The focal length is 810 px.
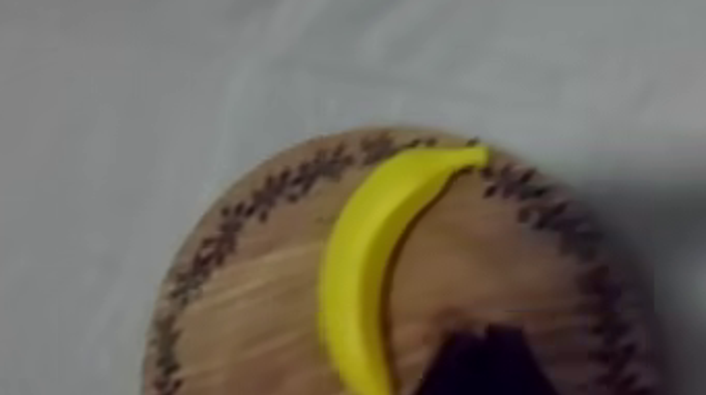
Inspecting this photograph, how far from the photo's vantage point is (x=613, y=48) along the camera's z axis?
1.346 ft

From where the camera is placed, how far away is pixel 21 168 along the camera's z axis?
1.931 ft

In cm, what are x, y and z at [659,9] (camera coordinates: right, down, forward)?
(16.3, -10.3, 40.4)

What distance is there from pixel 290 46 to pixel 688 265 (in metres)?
0.27

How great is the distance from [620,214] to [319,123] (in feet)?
0.60

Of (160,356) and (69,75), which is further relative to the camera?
(69,75)

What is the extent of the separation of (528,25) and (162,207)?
0.843 feet

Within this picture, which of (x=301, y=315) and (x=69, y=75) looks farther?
(x=69, y=75)

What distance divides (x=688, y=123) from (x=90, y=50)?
42.8 centimetres

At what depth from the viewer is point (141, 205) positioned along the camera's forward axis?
524 millimetres

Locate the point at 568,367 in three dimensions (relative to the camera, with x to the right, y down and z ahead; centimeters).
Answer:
(10.3, 8.4, 37.7)

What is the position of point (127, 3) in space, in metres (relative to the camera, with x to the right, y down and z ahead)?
(-0.173, -0.143, 0.578)

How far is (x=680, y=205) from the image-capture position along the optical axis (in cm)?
37.7

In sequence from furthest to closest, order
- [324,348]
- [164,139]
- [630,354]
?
[164,139]
[324,348]
[630,354]

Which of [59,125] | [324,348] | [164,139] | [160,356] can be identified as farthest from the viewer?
[59,125]

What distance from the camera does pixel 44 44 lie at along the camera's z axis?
0.61 metres

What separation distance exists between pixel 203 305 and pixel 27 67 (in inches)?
10.99

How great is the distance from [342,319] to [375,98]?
0.441 feet

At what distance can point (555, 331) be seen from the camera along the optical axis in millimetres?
384

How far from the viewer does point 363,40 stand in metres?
0.48

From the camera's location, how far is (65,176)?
56.4cm

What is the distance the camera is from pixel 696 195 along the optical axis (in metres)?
0.37
